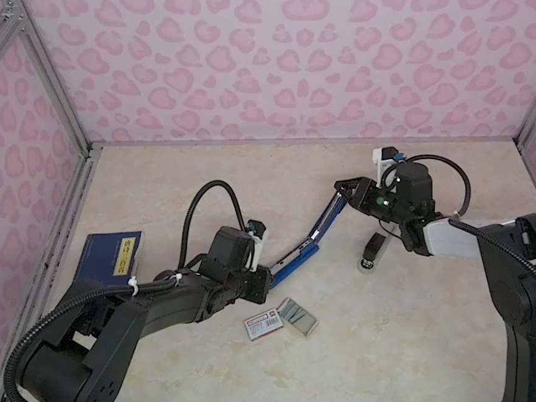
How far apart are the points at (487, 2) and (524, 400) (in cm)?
76.7
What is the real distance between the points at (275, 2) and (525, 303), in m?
0.74
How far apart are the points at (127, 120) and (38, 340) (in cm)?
80.7
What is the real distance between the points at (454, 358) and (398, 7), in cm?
72.2
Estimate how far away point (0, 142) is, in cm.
92.5
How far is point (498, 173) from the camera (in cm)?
118.7
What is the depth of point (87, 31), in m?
1.01
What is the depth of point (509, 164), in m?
1.20
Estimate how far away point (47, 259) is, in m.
1.05
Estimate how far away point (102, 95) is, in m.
1.14
